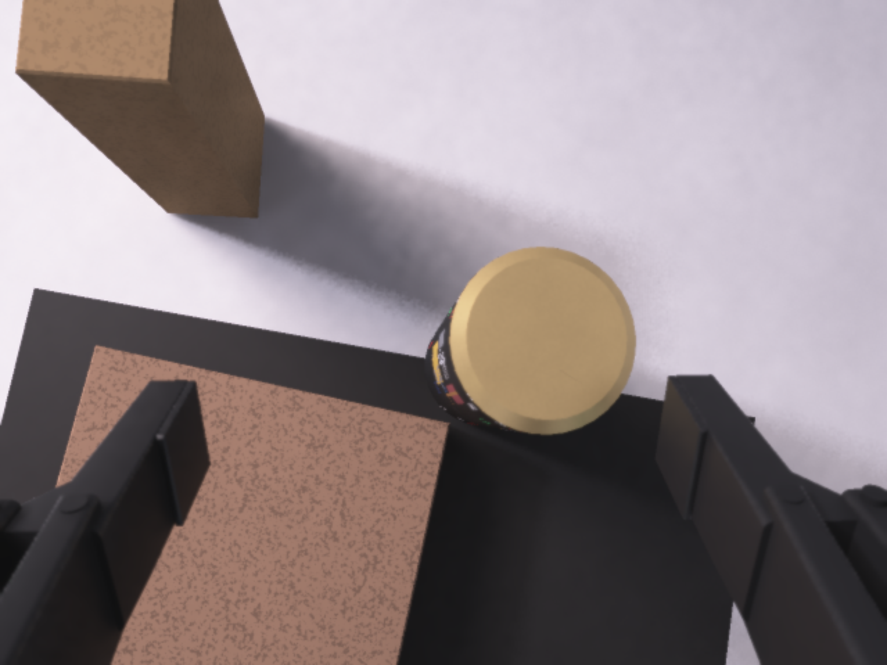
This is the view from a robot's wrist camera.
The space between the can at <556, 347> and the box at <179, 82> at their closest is 9.6 cm.
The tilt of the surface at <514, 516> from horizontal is 0°.
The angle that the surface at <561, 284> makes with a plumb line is 90°.
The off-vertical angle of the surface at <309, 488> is 90°.
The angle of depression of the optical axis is 82°.
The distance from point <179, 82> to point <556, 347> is 12.8 cm.
